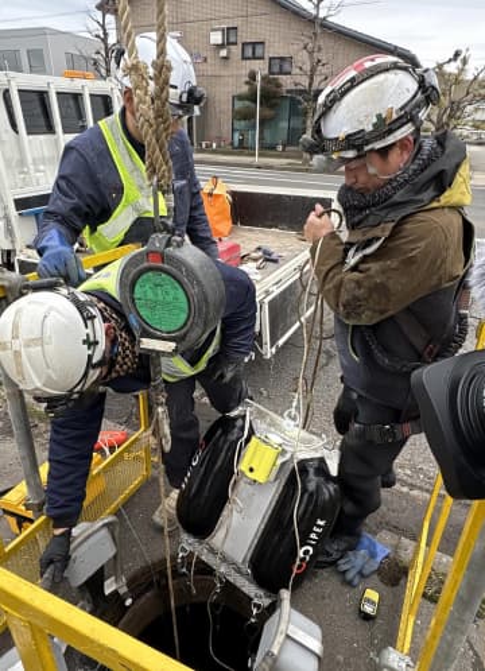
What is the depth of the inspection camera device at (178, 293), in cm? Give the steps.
Edge pixels: (163, 232), (164, 353)
Real size ≈ 31.6 cm
Size in pixels = √((164 − 163)² + (353 − 232)²) = 121 px
Focal length ≈ 440 px
Distance from the camera = focal length × real size / size in pixels = 440 × 31.6 / 121 = 114.9 cm
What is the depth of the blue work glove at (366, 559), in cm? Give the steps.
Edge pixels: (379, 541), (344, 581)
Real size ≈ 27.1 cm
Size in pixels = √((379 − 344)² + (581 − 541)²) = 53 px
Distance from the camera = focal length × real size / size in pixels = 440 × 27.1 / 53 = 225.0 cm
